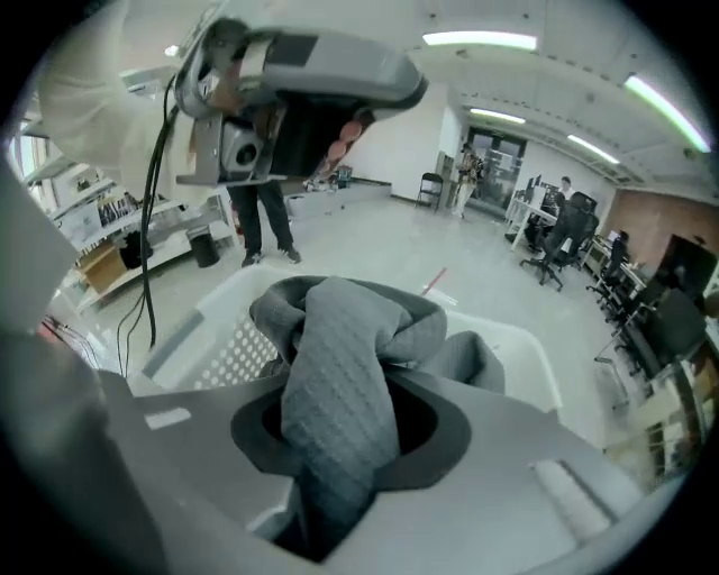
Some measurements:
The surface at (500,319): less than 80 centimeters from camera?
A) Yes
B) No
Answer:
B
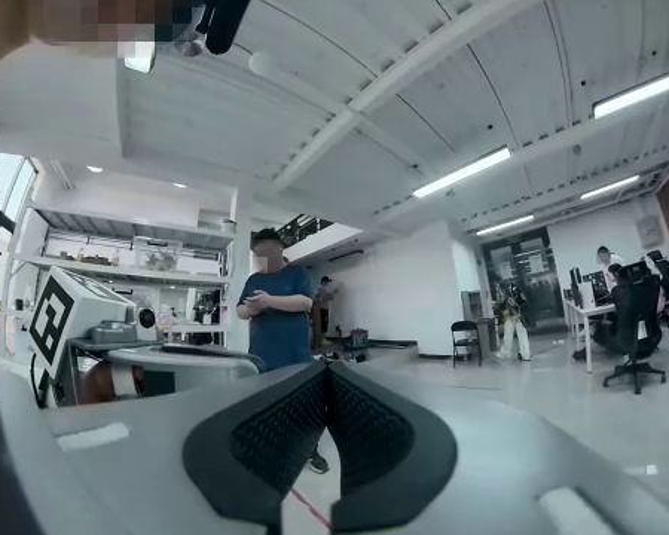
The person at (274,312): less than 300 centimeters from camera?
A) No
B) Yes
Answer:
B
